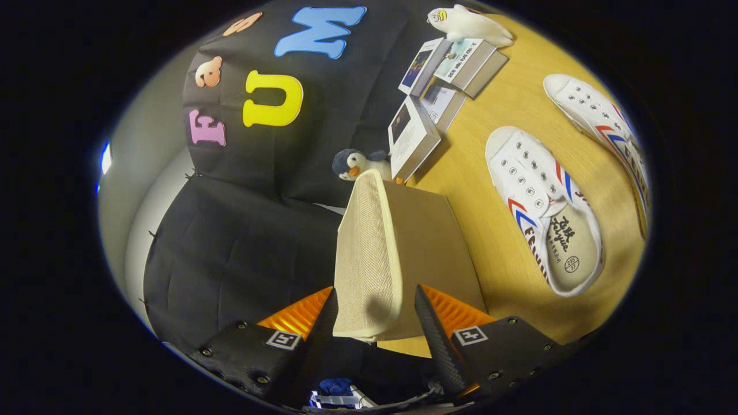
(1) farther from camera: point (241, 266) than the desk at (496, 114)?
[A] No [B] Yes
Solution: B
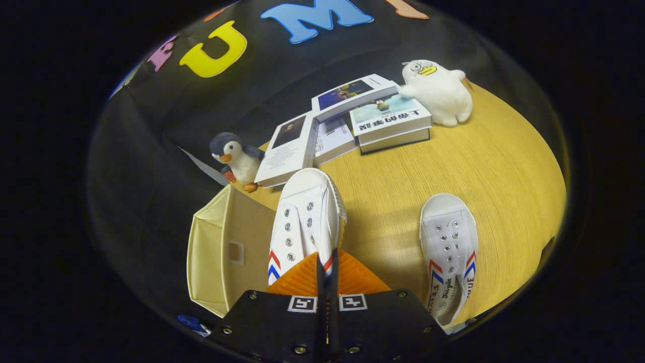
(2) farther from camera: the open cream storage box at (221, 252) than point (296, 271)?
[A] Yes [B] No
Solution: A
